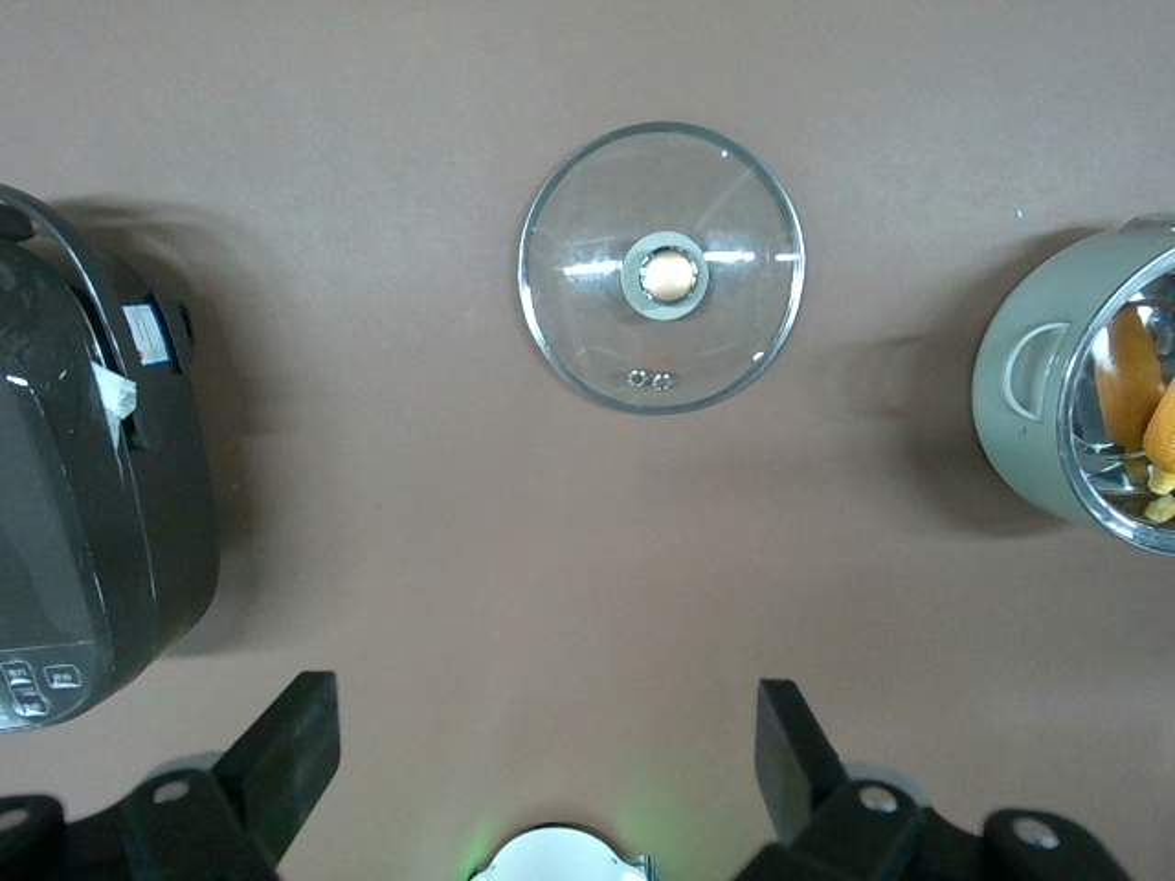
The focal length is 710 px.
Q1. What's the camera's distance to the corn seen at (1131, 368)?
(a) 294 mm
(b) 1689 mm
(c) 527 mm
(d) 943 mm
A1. c

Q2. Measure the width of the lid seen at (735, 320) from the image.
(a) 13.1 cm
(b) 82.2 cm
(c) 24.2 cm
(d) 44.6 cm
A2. c

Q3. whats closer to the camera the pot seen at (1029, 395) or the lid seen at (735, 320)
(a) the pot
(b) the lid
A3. a

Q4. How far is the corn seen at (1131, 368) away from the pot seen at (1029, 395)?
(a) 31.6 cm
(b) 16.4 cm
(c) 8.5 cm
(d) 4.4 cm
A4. c

